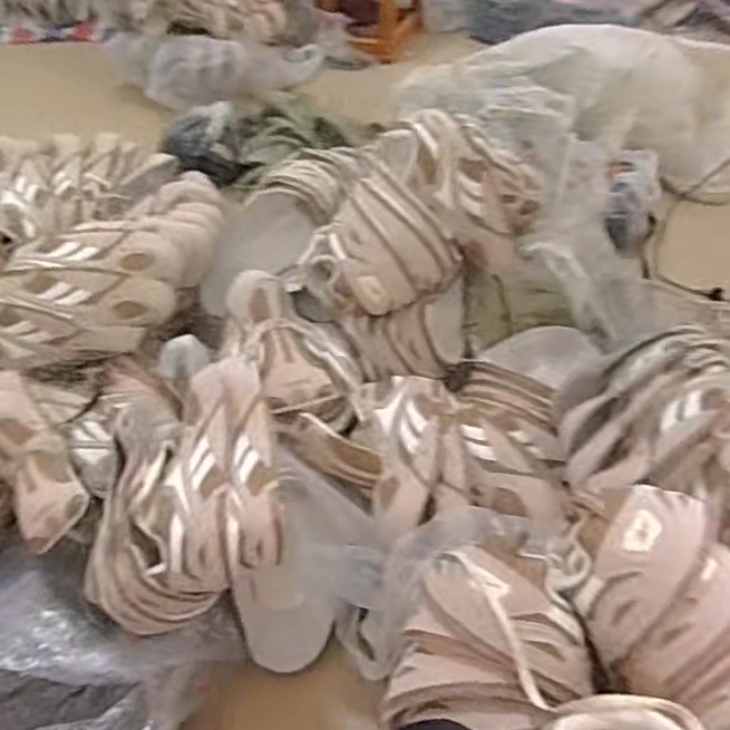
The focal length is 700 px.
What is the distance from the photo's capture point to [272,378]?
0.891 m

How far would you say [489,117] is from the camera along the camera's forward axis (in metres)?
1.464

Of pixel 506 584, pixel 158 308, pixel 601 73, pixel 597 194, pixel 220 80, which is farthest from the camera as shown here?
pixel 220 80

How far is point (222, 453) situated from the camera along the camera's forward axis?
728mm

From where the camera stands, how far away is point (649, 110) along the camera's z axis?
1544 mm

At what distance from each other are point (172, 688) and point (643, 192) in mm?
1227

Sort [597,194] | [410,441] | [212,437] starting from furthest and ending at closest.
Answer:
[597,194]
[410,441]
[212,437]

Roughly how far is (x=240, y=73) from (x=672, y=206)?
116.2 cm

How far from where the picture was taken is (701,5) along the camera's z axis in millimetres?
2312

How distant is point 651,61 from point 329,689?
4.418 ft

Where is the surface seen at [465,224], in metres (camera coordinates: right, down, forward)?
(0.137, -0.196, 1.005)

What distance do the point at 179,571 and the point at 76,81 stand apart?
2.452m

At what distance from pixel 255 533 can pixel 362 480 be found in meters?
0.199

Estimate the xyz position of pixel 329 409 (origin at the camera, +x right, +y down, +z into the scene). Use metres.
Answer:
(-0.048, 0.059, 0.916)

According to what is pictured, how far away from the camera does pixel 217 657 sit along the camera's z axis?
837 mm

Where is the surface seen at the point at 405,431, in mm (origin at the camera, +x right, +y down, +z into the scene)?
(47, 83, 869)

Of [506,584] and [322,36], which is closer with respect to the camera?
[506,584]

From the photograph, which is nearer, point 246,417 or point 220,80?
point 246,417

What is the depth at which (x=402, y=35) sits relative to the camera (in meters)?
2.198

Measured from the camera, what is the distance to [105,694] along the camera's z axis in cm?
72.8

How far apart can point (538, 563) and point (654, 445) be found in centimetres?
28.9

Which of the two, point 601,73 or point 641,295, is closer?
point 641,295

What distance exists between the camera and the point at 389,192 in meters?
0.917
